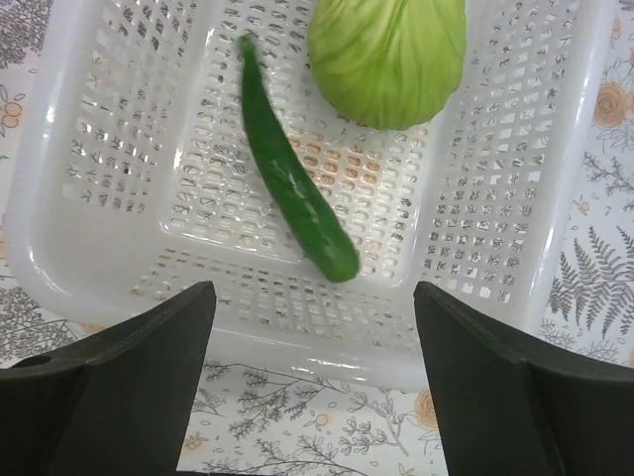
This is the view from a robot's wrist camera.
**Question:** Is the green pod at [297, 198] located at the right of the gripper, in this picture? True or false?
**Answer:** False.

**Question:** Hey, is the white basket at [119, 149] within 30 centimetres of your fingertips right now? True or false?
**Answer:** True.

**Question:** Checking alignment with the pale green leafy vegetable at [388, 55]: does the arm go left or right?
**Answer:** Hmm, right.

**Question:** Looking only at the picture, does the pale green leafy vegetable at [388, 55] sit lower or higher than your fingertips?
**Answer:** The pale green leafy vegetable at [388, 55] is higher in the picture.

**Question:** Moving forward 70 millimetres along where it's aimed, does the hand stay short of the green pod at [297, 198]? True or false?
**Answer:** True.

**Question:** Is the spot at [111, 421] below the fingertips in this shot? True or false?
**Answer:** True.

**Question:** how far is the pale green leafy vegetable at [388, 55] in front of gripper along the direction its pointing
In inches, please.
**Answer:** It's 5.2 inches.

